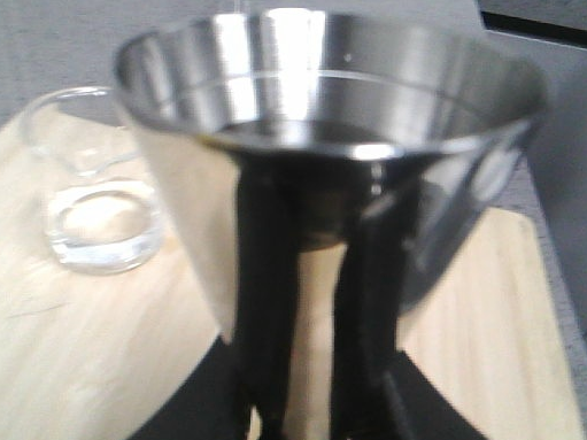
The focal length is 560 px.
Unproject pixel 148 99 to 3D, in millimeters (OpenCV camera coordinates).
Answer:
(-23, -19, 89)

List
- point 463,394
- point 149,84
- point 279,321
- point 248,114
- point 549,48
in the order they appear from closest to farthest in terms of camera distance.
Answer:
point 279,321, point 149,84, point 248,114, point 463,394, point 549,48

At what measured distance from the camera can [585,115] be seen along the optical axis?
79.6 cm

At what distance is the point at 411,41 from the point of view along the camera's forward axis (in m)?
0.106

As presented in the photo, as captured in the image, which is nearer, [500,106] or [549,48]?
[500,106]

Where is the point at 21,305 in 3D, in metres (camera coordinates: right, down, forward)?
(-0.102, 0.032, 0.219)

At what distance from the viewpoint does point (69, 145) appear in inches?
11.59

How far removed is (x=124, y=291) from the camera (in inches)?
9.04

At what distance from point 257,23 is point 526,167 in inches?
11.59

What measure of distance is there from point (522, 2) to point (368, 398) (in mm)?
729

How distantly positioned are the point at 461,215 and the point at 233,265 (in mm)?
26

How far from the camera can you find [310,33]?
10.9 centimetres

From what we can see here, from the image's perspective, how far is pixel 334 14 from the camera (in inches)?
4.22

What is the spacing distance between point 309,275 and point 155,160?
0.022 metres

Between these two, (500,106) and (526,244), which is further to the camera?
(526,244)

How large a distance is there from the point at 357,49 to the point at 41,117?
0.815 feet

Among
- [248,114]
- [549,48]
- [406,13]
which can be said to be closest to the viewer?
[248,114]

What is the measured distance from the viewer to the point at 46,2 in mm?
456

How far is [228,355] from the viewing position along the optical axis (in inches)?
3.29

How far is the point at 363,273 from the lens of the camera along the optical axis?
6.1 centimetres

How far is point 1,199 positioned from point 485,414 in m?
0.221

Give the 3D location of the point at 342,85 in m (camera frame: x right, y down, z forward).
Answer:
(0.010, -0.027, 0.113)

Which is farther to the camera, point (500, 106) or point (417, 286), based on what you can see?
point (500, 106)
